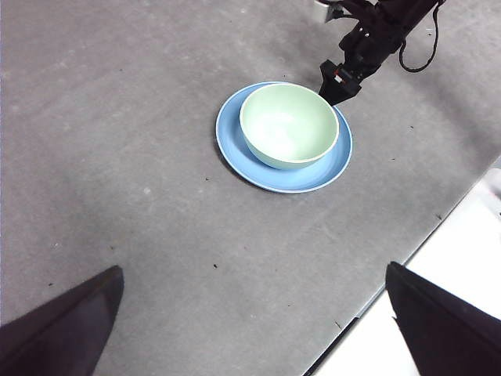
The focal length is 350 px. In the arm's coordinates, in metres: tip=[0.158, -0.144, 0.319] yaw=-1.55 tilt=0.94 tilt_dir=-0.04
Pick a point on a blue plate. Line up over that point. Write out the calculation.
Blue plate: pixel (307, 179)
Spot straight below the gripper: (234, 375)
Error right in the image ≈ 0.095 m
Error up in the image ≈ 0.244 m
Image right, in the arm's axes = (cos(yaw), sin(yaw)) = (cos(-1.55), sin(-1.55)) = (0.021, -1.000)
Image up, in the arm's axes = (-sin(yaw), cos(yaw)) = (1.000, 0.021)
Move = error right × image right + error up × image up = 0.095 × (0.021, -1.000) + 0.244 × (1.000, 0.021) = (0.246, -0.090) m
Goal = tip + move = (0.158, -0.144) + (0.246, -0.090) = (0.404, -0.234) m
Distance to move = √(0.246² + (-0.090)²) = 0.262 m
Lined up already (within 0.02 m)? 0.262 ≥ 0.02, so no
